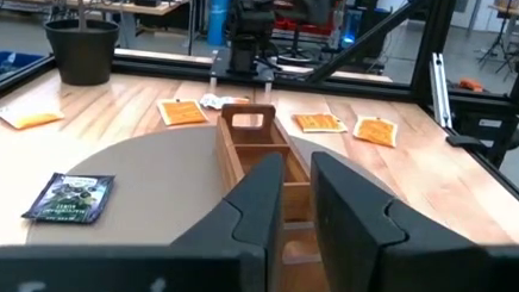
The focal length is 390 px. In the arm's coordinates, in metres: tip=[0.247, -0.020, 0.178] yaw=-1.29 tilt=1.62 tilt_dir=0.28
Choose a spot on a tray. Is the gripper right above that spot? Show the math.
Tray: at (298, 278)
Going straight down, the gripper lands: below the picture
Error right in the picture: about 0.039 m
Error up in the picture: about 0.145 m
Picture right, in the arm's axes = (cos(yaw), sin(yaw)) = (cos(-1.29), sin(-1.29)) = (0.277, -0.961)
Picture up, in the arm's axes = (-sin(yaw), cos(yaw)) = (0.961, 0.277)
Move = error right * picture right + error up * picture up = 0.039 * (0.277, -0.961) + 0.145 * (0.961, 0.277) = (0.150, 0.003) m
Goal = tip + move = (0.247, -0.020) + (0.150, 0.003) = (0.397, -0.017) m
Length of the move = sqrt(0.150^2 + 0.003^2) = 0.150 m
Lined up (within 0.02 m)? 0.150 >= 0.02, so no
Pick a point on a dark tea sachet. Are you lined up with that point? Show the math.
Dark tea sachet: at (73, 198)
Going straight down, the gripper lands: below the picture
Error right in the picture: about -0.173 m
Error up in the picture: about 0.227 m
Picture right, in the arm's axes = (cos(yaw), sin(yaw)) = (cos(-1.29), sin(-1.29)) = (0.277, -0.961)
Picture up, in the arm's axes = (-sin(yaw), cos(yaw)) = (0.961, 0.277)
Move = error right * picture right + error up * picture up = -0.173 * (0.277, -0.961) + 0.227 * (0.961, 0.277) = (0.170, 0.229) m
Goal = tip + move = (0.247, -0.020) + (0.170, 0.229) = (0.417, 0.209) m
Length of the move = sqrt(0.170^2 + 0.229^2) = 0.285 m
Lined up (within 0.02 m)? 0.285 >= 0.02, so no
